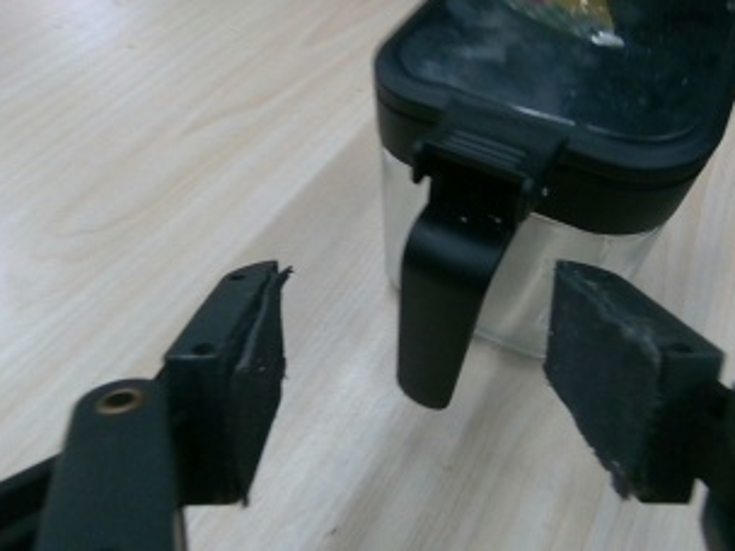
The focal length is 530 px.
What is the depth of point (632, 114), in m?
0.102
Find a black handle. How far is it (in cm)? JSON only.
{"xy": [487, 165], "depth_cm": 9.7}
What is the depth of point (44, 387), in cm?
16.8
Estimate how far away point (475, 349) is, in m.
0.170
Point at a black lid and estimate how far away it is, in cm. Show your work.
Pixel: (632, 95)
Endpoints: (405, 26), (721, 132)
Span in pixels = √((721 − 405)² + (132 − 26)²) = 333 px
Physical span ≈ 7.1 cm
Depth = focal length × physical span ÷ span in pixels = 530 × 7.1 ÷ 333 = 11.3 cm
